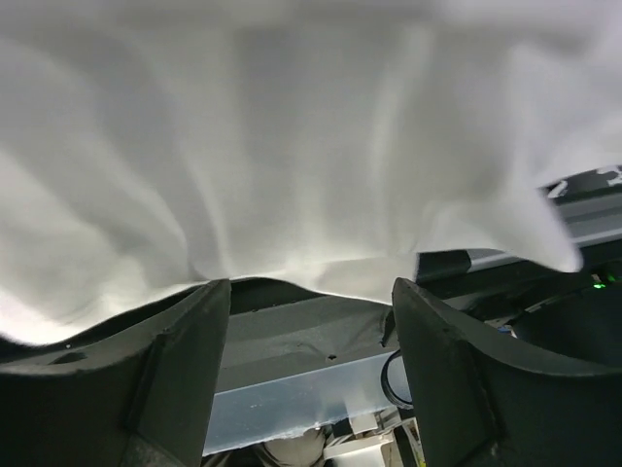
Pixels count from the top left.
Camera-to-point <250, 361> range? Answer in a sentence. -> Its depth is about 210 millimeters.
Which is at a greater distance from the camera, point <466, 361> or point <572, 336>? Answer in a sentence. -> Point <572, 336> sits farther back.
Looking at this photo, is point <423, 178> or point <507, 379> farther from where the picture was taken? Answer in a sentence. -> Point <423, 178>, it's more distant.
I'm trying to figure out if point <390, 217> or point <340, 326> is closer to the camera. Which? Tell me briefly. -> Point <390, 217>, it seems.
